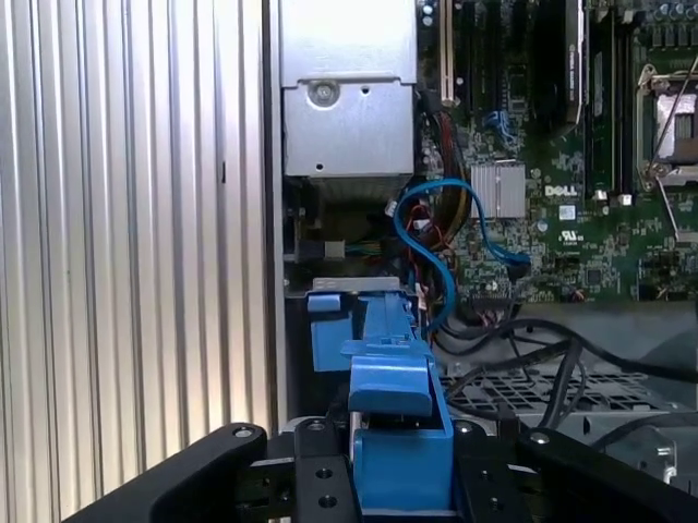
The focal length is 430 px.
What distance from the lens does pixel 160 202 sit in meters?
0.374

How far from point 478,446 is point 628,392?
0.273 meters

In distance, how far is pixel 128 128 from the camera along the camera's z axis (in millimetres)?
372

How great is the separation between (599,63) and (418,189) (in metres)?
0.211

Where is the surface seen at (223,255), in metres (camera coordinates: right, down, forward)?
(-0.109, -0.010, 0.378)

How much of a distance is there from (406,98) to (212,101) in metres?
0.232

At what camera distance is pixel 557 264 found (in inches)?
13.87

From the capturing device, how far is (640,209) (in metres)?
0.353

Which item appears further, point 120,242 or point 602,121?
point 120,242

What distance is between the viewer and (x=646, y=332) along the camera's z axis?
0.367 m

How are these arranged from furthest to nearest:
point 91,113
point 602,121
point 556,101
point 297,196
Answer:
1. point 91,113
2. point 602,121
3. point 556,101
4. point 297,196

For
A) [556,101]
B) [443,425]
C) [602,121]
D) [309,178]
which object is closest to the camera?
[443,425]

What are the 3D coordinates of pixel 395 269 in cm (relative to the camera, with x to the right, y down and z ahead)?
(3.4, 0.2, 31.2)

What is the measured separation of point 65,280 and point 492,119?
384mm

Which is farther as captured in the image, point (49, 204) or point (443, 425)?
point (49, 204)

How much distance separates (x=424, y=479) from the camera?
4.04 inches

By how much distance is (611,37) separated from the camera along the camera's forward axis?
1.099 ft

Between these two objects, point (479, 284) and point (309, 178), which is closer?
point (309, 178)

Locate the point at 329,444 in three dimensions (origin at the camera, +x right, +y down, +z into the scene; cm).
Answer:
(-0.4, 4.3, 10.4)

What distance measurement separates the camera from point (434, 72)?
34.4cm

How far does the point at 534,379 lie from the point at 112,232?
37.7cm

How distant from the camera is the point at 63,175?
371 millimetres
